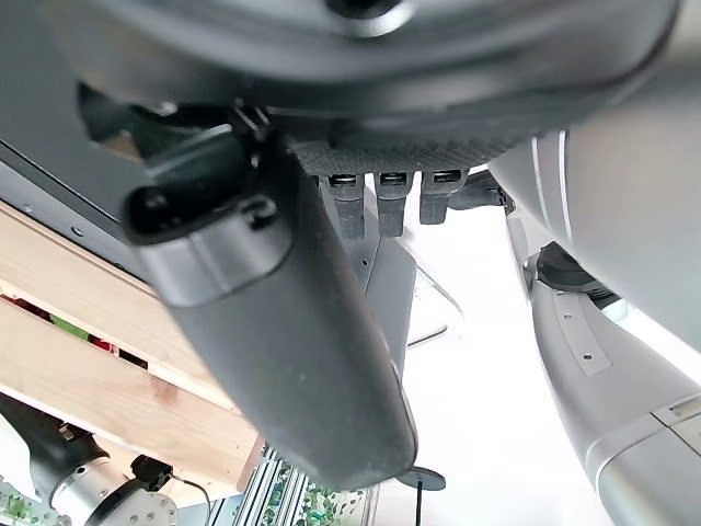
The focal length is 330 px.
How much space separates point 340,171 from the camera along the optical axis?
0.088 m

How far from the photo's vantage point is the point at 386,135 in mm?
61

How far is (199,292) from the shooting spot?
0.054 metres

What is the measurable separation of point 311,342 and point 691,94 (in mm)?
95

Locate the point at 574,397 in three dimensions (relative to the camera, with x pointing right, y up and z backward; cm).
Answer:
(18.8, -10.6, -27.9)

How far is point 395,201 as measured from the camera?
0.168 m

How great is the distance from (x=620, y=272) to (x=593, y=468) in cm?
21.8

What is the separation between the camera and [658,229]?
0.084 metres

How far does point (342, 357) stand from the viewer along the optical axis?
7.5cm

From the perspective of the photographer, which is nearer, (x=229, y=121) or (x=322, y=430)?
(x=229, y=121)

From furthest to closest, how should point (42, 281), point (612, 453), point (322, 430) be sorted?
point (42, 281)
point (612, 453)
point (322, 430)

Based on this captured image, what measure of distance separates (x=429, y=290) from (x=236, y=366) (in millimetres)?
806

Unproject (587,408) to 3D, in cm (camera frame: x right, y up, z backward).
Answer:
(18.9, -10.9, -26.4)

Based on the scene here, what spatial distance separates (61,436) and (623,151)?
0.440 metres

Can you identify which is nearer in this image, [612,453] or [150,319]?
[612,453]

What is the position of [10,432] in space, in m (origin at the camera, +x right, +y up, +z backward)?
(-0.303, -0.143, -0.288)

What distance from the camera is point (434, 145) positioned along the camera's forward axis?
6.7 cm

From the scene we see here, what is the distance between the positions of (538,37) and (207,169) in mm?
50

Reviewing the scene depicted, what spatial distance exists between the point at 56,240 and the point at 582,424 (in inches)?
20.26

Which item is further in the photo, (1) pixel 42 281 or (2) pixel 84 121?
(1) pixel 42 281

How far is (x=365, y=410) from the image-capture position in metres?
0.086

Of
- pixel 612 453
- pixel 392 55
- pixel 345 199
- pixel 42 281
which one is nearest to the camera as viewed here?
pixel 392 55

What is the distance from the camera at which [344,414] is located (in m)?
0.083
